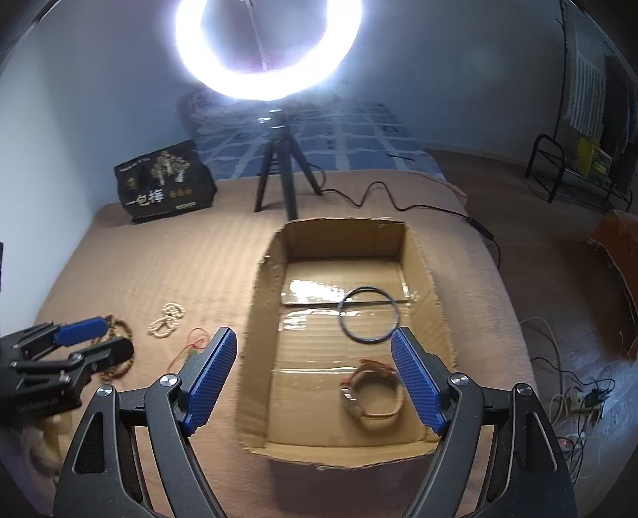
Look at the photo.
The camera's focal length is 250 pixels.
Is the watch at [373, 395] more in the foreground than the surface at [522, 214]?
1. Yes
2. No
1.
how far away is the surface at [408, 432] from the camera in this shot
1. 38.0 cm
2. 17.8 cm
2.
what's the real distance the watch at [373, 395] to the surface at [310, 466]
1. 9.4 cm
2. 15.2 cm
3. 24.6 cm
1.
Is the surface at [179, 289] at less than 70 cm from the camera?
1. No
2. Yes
2.
